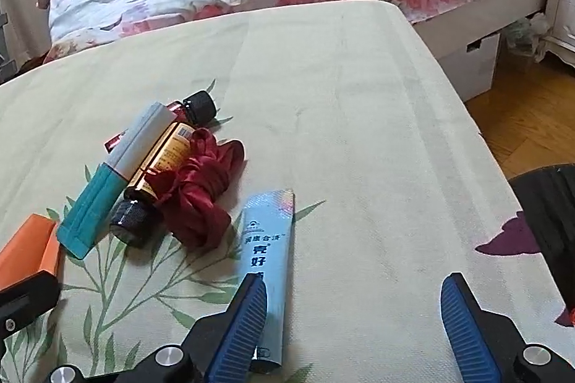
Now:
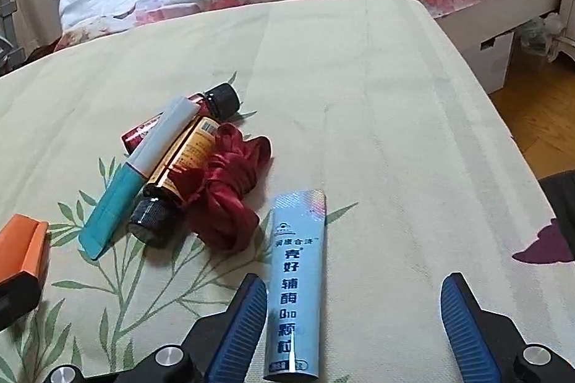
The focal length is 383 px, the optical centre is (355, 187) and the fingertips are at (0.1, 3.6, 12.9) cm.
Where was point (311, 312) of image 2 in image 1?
[276, 304]
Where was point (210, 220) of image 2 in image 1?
[183, 219]
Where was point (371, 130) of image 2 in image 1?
[342, 132]
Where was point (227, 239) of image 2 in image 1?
[199, 237]
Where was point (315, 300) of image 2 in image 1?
[280, 293]
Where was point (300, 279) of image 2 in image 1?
[266, 273]
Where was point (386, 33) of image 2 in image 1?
[360, 37]
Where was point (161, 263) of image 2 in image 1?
[140, 262]
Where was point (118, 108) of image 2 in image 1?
[104, 118]
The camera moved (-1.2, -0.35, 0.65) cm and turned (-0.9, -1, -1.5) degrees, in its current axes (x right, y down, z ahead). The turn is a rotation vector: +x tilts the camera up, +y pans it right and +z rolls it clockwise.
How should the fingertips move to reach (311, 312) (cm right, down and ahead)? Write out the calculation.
Match in image 1: (276, 304)
Lens distortion: too large to triangulate
Depth ≈ 12.3 cm
Right of the camera ≈ -1.5 cm
Down from the camera ≈ 4.2 cm
From the fingertips = (right, down, depth) - fingertips = (-1.5, 4.2, 12.3) - (0.1, 3.6, 12.9) = (-1.6, 0.6, -0.6) cm
Is that point where the fingertips would close? yes
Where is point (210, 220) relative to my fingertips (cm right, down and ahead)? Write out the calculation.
Match in image 1: (183, 219)
Lens distortion: too large to triangulate
Depth ≈ 13.6 cm
Right of the camera ≈ -5.4 cm
Down from the camera ≈ 1.3 cm
From the fingertips = (right, down, depth) - fingertips = (-5.4, 1.3, 13.6) - (0.1, 3.6, 12.9) = (-5.5, -2.3, 0.7) cm
Is that point where the fingertips would close? no
